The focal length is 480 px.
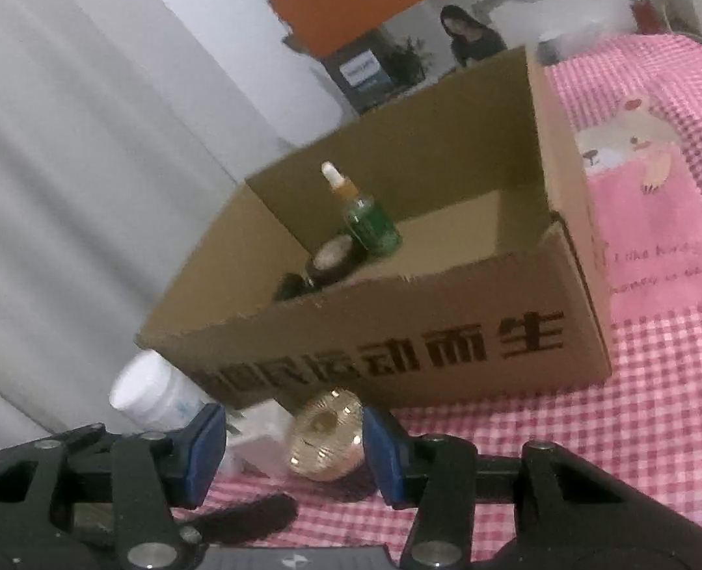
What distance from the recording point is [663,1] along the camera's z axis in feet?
3.980

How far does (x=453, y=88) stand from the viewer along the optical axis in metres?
0.354

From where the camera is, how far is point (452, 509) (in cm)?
6.8

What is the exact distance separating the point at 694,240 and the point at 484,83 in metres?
0.192

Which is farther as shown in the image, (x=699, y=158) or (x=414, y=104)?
(x=414, y=104)

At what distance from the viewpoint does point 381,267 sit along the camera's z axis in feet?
1.405

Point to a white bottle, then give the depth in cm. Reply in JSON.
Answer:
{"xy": [152, 391], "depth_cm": 29.3}

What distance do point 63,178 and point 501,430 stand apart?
3.999 feet

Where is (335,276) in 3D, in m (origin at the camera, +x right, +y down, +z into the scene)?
(-0.014, -0.008, 0.442)

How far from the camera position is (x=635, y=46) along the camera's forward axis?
0.442 meters

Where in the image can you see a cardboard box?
(429, 336)

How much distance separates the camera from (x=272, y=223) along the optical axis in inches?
18.51

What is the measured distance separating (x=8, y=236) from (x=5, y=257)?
0.051 meters

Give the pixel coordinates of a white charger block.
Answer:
(259, 437)

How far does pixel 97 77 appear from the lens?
3.815 feet

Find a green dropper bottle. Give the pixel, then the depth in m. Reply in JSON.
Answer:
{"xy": [364, 217], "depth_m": 0.400}

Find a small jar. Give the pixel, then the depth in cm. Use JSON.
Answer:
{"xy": [332, 261], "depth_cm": 44.7}

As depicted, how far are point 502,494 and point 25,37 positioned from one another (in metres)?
1.483

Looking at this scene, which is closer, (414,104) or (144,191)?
(414,104)

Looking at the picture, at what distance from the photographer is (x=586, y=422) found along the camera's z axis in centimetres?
24.0

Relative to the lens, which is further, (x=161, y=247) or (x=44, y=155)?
(x=161, y=247)

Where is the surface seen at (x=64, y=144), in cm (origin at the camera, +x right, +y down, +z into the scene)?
(-74.8, -38.2, 108.8)

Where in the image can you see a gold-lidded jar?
[324, 433]
